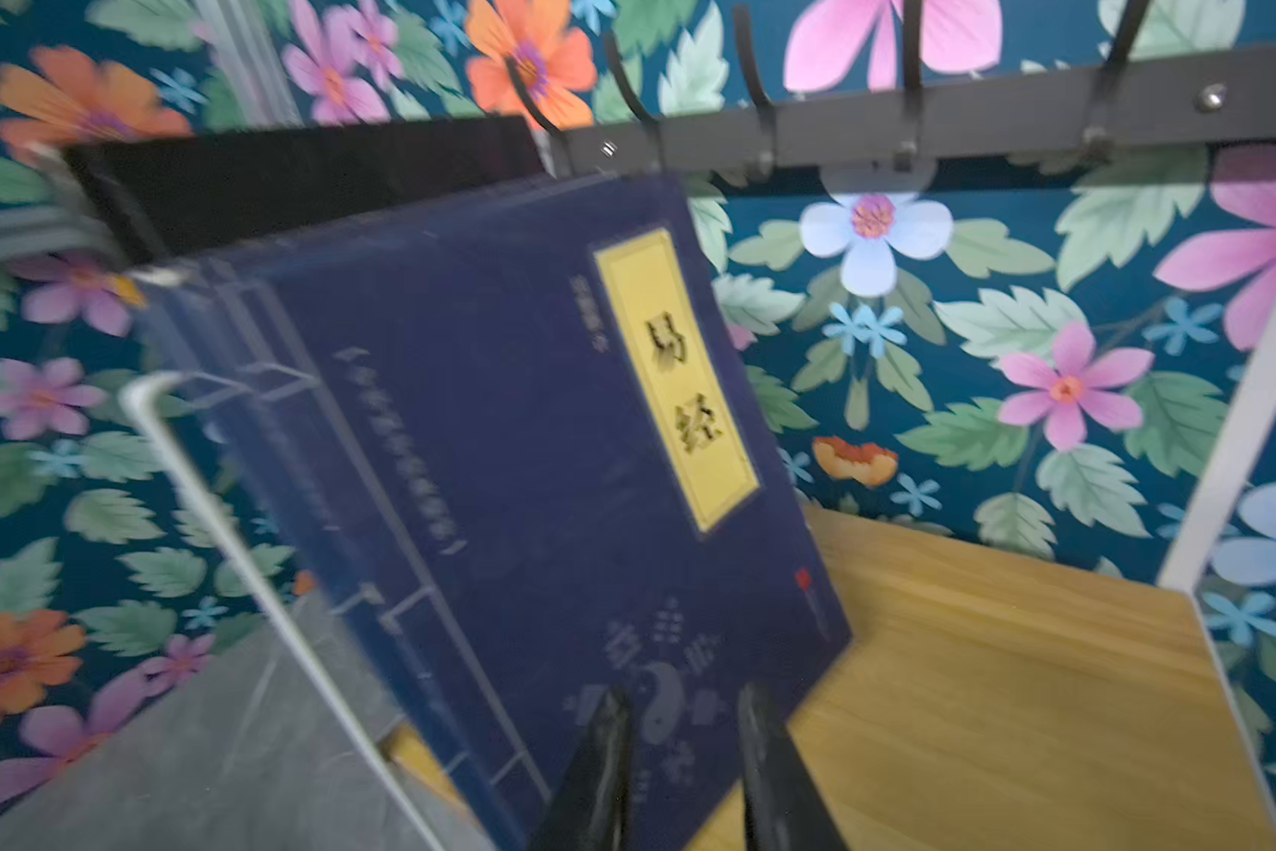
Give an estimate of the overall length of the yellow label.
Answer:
approximately 94 millimeters
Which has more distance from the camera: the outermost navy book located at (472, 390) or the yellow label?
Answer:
the yellow label
